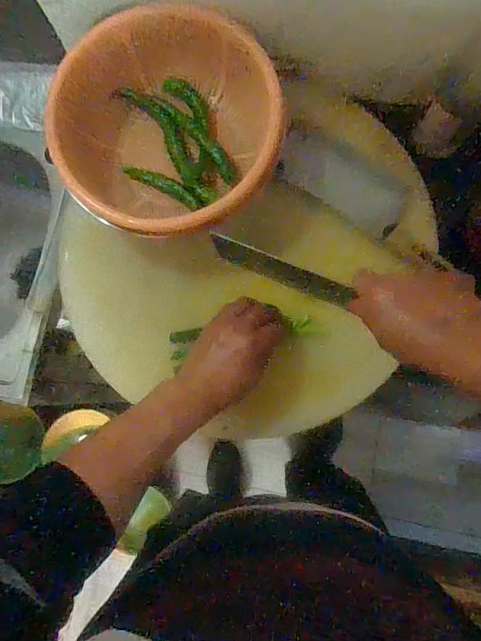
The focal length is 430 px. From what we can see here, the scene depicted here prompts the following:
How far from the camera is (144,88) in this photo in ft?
1.751

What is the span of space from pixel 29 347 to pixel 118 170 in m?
0.305

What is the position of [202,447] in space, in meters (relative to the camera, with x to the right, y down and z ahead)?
(-0.037, 0.126, 0.416)

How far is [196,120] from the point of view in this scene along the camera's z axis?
0.554 metres

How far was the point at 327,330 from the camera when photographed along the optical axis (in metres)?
0.504

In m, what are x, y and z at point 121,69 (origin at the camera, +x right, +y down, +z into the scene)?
(-0.143, -0.300, 0.518)

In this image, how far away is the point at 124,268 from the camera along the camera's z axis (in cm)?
55.8

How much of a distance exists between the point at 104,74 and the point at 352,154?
12.52 inches

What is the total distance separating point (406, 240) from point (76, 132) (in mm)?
409

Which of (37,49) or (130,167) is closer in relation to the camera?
(130,167)

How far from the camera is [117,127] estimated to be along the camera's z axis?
530 mm

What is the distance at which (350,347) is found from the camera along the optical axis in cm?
49.7

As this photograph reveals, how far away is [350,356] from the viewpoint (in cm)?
49.8

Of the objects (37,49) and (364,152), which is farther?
(37,49)

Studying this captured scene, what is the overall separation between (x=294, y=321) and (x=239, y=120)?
274 mm

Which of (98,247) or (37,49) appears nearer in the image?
(98,247)

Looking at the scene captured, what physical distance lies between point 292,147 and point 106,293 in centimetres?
31.1

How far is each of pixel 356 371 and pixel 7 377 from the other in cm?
53.1

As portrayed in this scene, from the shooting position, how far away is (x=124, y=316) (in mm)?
563

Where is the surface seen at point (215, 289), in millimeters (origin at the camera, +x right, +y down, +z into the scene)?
(-33, -41, 557)

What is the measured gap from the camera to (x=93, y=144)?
52.0 cm
